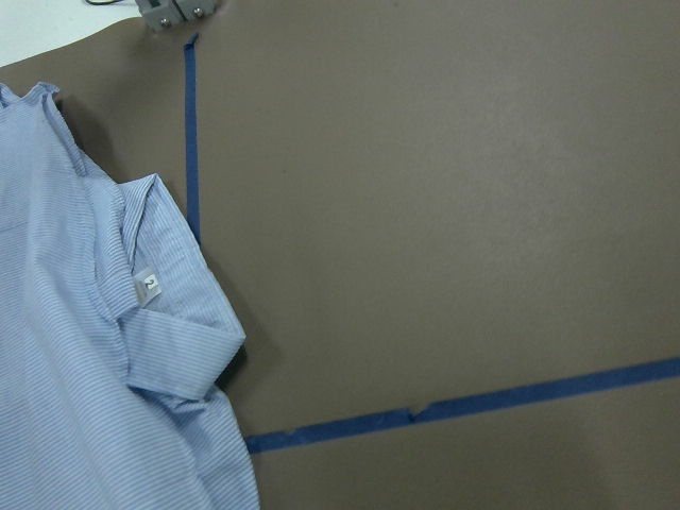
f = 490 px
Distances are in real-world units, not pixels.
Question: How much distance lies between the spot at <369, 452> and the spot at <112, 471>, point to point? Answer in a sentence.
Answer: Between the spot at <369, 452> and the spot at <112, 471>, the distance is 6.0 inches.

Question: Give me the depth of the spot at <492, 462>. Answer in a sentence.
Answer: The spot at <492, 462> lies at roughly 10.2 inches from the camera.

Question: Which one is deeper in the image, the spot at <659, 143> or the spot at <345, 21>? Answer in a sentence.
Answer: Given the spot at <345, 21> and the spot at <659, 143>, the farther one from the lens is the spot at <345, 21>.

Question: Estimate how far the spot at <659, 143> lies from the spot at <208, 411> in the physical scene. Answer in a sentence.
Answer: The 3D distance between the spot at <208, 411> and the spot at <659, 143> comes to 12.9 inches.

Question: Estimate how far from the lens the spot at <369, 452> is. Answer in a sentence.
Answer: The distance between the lens and the spot at <369, 452> is 10.9 inches.

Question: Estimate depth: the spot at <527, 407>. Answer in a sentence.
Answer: The camera is separated from the spot at <527, 407> by 10.5 inches.

